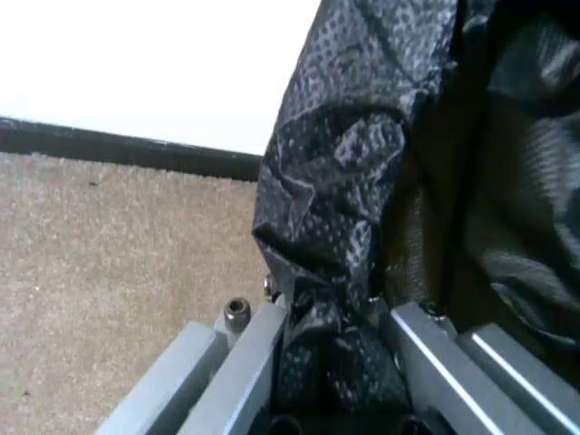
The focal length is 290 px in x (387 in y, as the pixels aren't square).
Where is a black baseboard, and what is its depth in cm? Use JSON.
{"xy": [21, 136], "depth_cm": 40.1}
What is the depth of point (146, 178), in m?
0.475
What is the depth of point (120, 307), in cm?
40.2
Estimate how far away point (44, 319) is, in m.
0.367
